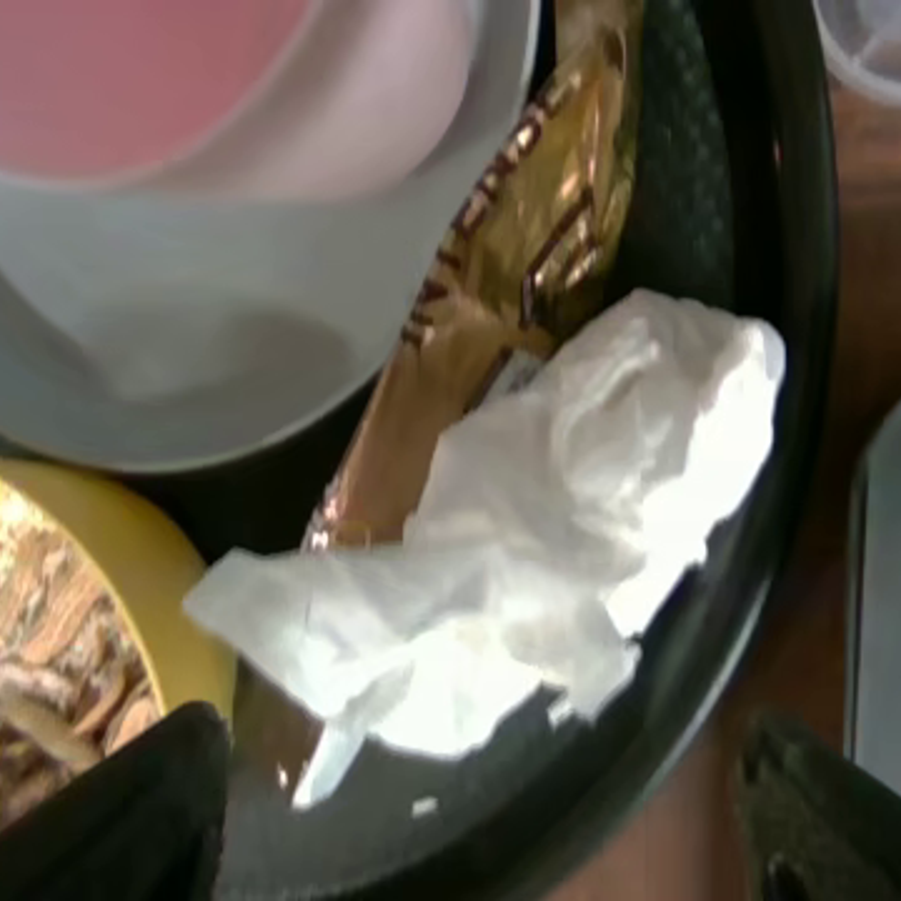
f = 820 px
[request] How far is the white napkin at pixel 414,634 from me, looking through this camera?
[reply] ~127mm
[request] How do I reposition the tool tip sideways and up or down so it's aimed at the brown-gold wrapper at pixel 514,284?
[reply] 7mm right / 36mm up
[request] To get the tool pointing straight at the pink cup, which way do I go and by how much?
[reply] 47mm left / 69mm up
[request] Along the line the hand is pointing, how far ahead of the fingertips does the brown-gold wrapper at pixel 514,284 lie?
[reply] ~79mm
